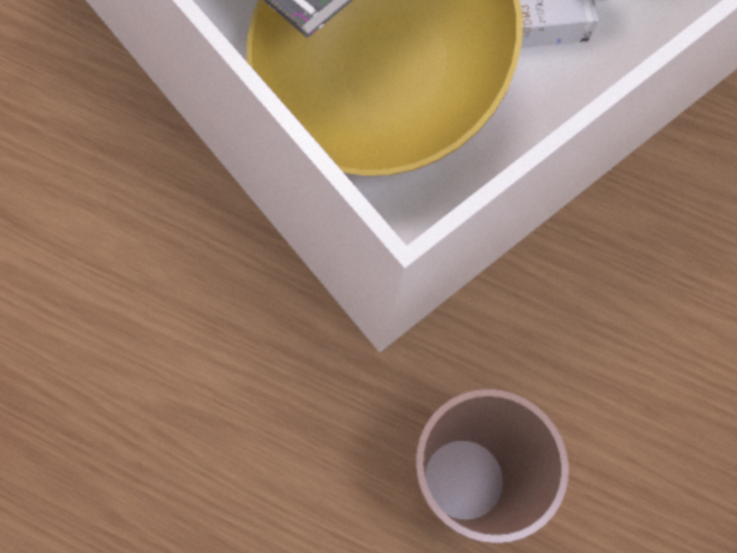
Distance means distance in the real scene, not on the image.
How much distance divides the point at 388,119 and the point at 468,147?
0.050m

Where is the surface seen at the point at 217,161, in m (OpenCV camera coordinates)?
(-0.089, -0.068, 0.589)

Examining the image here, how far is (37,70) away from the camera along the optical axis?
0.600 metres

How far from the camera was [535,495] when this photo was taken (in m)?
0.483

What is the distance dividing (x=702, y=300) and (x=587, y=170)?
0.356 ft

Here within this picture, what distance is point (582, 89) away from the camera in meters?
0.609

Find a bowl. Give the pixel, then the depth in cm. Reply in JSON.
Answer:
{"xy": [401, 57], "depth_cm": 59.3}

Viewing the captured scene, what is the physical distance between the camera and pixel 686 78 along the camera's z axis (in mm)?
508

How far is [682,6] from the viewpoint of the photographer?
0.627m

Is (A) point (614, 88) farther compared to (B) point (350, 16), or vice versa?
(B) point (350, 16)

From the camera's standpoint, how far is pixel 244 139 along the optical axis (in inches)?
19.42

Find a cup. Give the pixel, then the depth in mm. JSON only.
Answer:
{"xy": [491, 466], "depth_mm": 546}

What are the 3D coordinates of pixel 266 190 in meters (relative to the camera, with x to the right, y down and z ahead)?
(-0.054, -0.046, 0.530)

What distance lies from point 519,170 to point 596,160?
12.8 centimetres

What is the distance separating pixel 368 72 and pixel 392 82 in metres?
0.016

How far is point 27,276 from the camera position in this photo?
22.25 inches

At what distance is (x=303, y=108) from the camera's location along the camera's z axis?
1.929 ft
